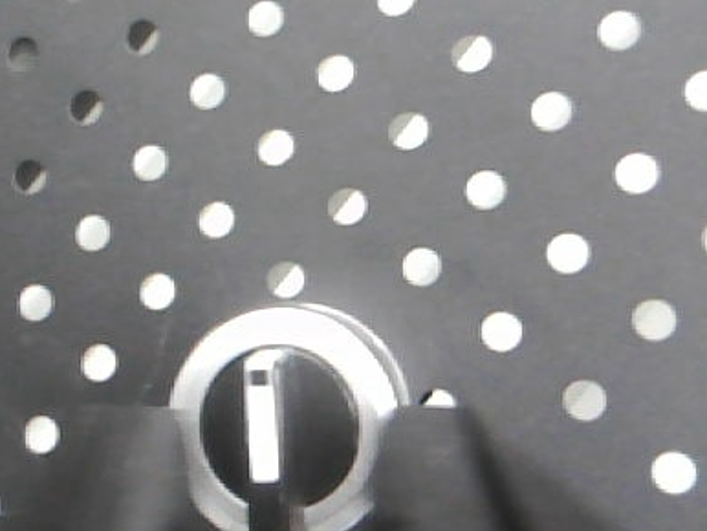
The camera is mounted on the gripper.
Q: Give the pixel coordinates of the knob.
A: (319, 431)
